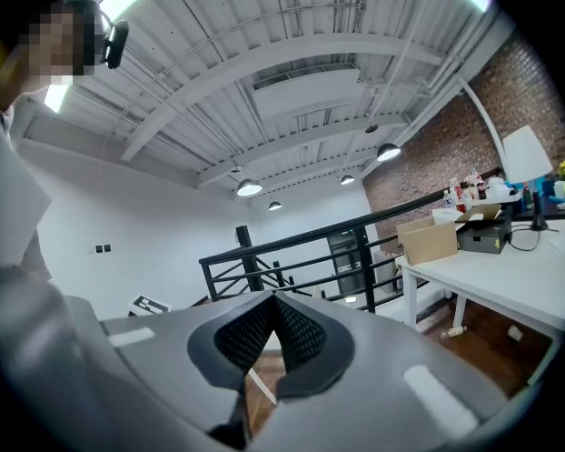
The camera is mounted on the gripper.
What's the depth of the point at <332, 150> in this frame? In metres, please. Leave out the unit. 3.84
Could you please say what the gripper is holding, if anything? The gripper does not appear to be holding anything.
Can you measure the point at <285, 163> to the railing at <307, 248>? In metres, please. Leave out the unit. 3.57
Please report the distance between the lens and the railing at <307, 248>. In metres, please. Leave out the unit. 5.81
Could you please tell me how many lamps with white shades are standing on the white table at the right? One lamp
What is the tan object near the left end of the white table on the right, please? A cardboard box
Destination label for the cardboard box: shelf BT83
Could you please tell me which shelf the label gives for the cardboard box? Shelf BT83
how far away is the point at <282, 218> from the camera in this shot
In metres, please. Leave out the unit. 5.82
